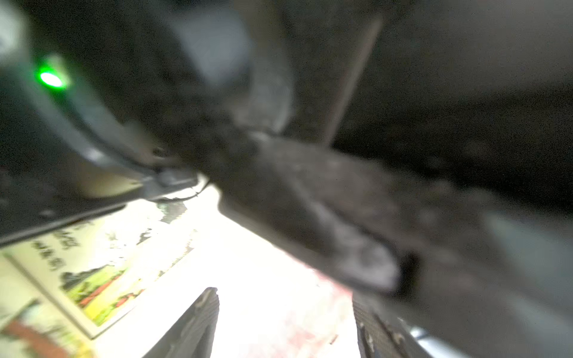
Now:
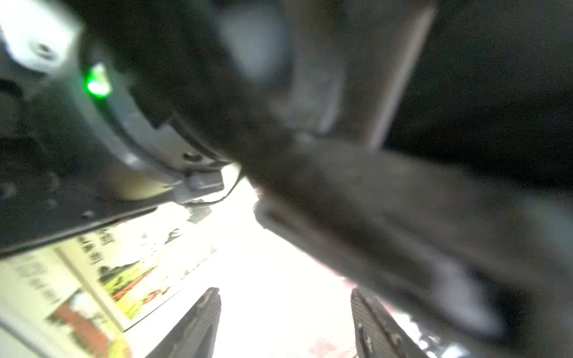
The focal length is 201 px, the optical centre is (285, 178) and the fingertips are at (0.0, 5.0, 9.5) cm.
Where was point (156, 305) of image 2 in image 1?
[127, 309]
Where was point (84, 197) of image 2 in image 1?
[41, 195]
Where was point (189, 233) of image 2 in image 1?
[162, 233]
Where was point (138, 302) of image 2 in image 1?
[107, 307]
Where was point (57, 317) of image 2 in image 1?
[8, 332]
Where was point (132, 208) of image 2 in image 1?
[97, 206]
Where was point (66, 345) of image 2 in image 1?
out of view
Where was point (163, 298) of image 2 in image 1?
[136, 301]
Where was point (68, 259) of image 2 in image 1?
[23, 267]
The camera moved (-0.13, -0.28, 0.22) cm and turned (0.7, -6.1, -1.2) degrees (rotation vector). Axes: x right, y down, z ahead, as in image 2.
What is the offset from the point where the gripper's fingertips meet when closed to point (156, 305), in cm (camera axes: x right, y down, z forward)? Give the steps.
Match in image 1: (127, 309)
Lens distortion: small
With the camera's turn undone = (127, 309) rotated by (-0.7, 6.1, 1.2) degrees = (156, 300)
Shift in y = 300 - 305 = -5 px, too small to triangulate
Depth ~ 18.2 cm
Right of the camera ~ -11.8 cm
Down from the camera ~ 10.9 cm
From the fingertips = (right, down, depth) - fingertips = (-11.8, 10.9, 18.2) - (0.0, 5.0, 9.5) = (-11.8, 5.9, 8.7) cm
Would the fingertips close on that exact spot? no
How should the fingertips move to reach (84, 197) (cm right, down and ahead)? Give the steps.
Match in image 1: (41, 195)
Lens distortion: small
With the camera's turn undone = (41, 195) rotated by (-0.7, 6.1, 1.2) degrees = (88, 191)
Shift in y = 191 - 197 = -6 px, too small to triangulate
Depth ~ 7.6 cm
Right of the camera = (x - centre x) * depth / focal length = (84 - 285) * 7.6 / 201 = -7.6 cm
Down from the camera = (y - centre y) * depth / focal length = (197 - 178) * 7.6 / 201 = 0.7 cm
From the fingertips = (right, down, depth) - fingertips = (-7.6, 0.7, 7.6) - (0.0, 5.0, 9.5) = (-7.6, -4.3, -1.9) cm
Would the fingertips close on that exact spot? no
